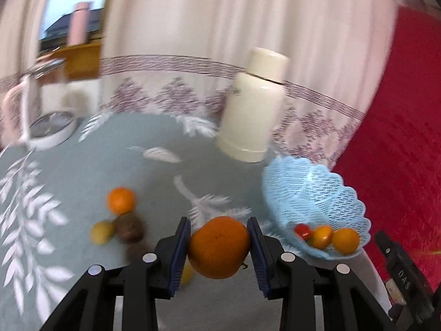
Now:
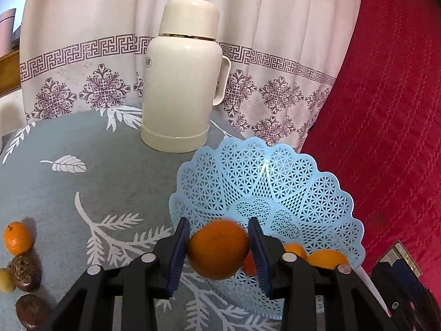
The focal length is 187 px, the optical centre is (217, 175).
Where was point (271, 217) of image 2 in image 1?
[310, 212]
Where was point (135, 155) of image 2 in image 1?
[215, 158]
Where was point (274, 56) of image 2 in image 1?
[315, 92]
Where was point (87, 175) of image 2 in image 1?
[180, 165]
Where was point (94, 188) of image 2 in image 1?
[189, 175]
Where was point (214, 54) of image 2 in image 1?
[281, 94]
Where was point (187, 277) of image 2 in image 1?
hidden
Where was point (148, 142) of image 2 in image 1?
[223, 150]
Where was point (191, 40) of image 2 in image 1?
[266, 82]
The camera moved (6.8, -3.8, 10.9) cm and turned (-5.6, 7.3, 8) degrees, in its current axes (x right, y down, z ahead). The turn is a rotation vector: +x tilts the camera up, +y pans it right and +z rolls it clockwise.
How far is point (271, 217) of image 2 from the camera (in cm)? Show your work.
In image 1: (310, 212)
Lens distortion: too large to triangulate
Depth by eye ≈ 22.3 cm
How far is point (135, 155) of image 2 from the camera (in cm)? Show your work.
In image 1: (215, 158)
Lens distortion: too large to triangulate
Depth by eye ≈ 27.4 cm
